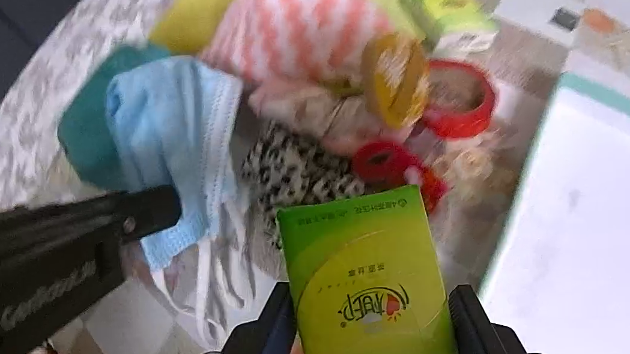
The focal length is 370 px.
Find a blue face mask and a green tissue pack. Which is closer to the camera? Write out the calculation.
Blue face mask: at (170, 111), depth ≈ 14.3 cm
Green tissue pack: at (367, 292), depth ≈ 10.2 cm
Depths: 10.2 < 14.3
Closer to the camera: green tissue pack
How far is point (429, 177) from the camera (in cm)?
17.4
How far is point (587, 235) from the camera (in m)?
0.180
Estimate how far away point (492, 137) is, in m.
0.215
